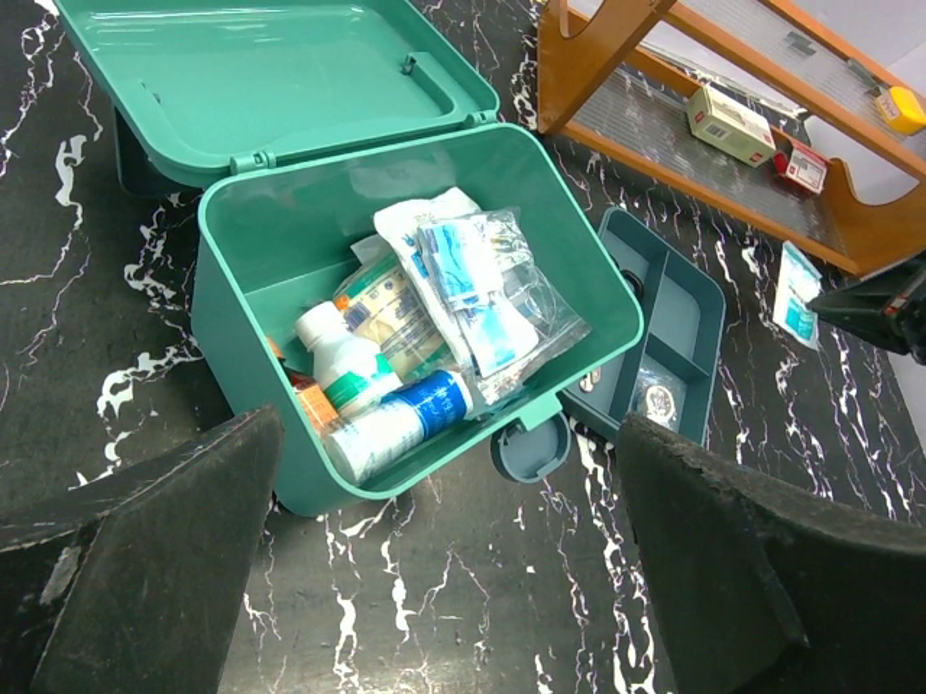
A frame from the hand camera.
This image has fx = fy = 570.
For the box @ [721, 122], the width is 2.2in.
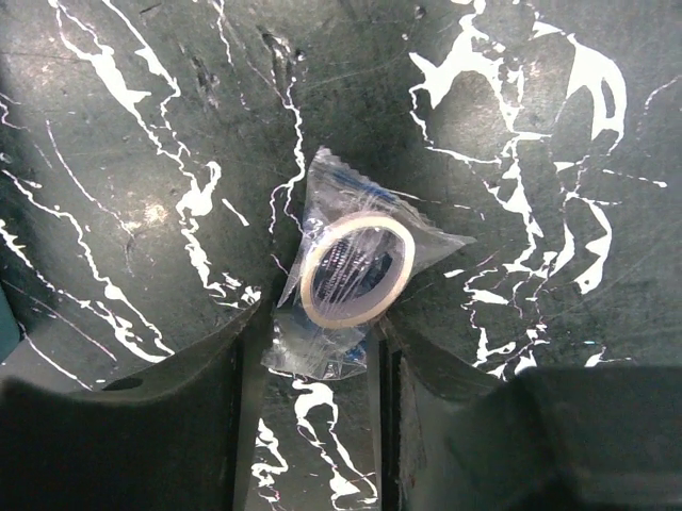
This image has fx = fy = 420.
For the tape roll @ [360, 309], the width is 1.2in.
